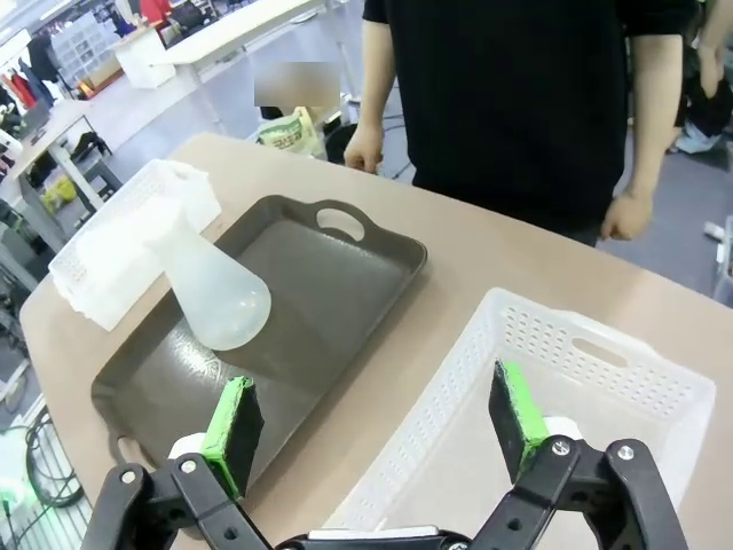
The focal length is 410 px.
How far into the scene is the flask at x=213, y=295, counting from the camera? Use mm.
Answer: 406
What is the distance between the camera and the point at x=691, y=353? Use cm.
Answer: 32.0
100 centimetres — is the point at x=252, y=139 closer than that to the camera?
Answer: Nope
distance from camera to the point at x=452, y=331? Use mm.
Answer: 410
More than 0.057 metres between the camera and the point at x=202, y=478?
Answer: Yep
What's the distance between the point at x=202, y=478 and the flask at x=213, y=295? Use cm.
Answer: 34.5
